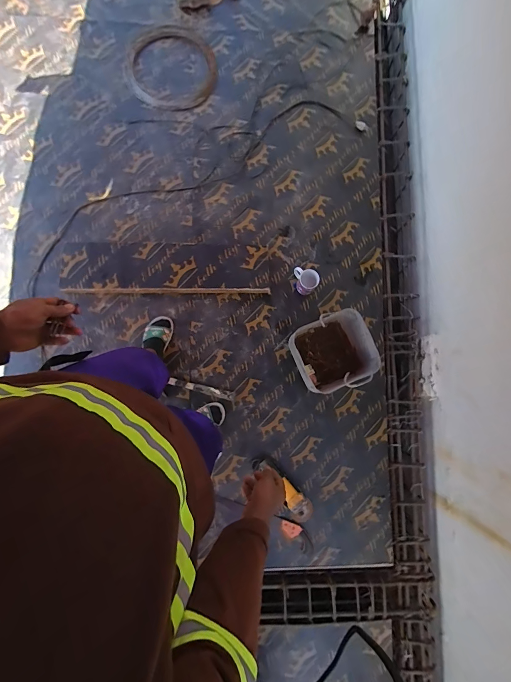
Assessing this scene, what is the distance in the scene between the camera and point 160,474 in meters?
0.300

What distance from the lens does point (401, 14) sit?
68.40 inches

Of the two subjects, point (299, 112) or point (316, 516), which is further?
point (299, 112)

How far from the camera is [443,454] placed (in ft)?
4.298

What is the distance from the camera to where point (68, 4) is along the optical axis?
1.539 meters

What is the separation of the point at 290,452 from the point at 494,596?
95.9 centimetres

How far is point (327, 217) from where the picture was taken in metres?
1.451

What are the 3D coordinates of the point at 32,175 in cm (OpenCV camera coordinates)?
(-99.4, -73.4, 141.9)

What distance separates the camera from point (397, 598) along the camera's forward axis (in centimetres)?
129.2

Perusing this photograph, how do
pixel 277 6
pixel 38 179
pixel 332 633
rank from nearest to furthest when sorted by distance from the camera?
pixel 332 633 → pixel 38 179 → pixel 277 6

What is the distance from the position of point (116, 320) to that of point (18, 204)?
2.270 feet

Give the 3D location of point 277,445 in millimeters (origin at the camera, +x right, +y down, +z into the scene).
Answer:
(95, 446, 1297)

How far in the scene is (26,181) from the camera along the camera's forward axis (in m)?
1.421

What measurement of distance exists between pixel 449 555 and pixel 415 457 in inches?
18.91

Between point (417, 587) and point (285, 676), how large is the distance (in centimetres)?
65.9

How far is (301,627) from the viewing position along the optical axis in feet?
4.015

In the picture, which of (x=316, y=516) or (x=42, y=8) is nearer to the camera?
(x=316, y=516)

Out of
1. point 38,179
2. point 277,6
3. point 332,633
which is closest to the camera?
point 332,633

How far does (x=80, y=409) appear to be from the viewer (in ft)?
0.980

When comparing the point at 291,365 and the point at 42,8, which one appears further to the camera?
the point at 42,8

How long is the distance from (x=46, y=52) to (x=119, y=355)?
5.611ft

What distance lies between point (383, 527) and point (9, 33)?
2813mm

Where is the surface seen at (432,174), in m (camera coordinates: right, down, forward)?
(0.867, -0.814, 1.526)
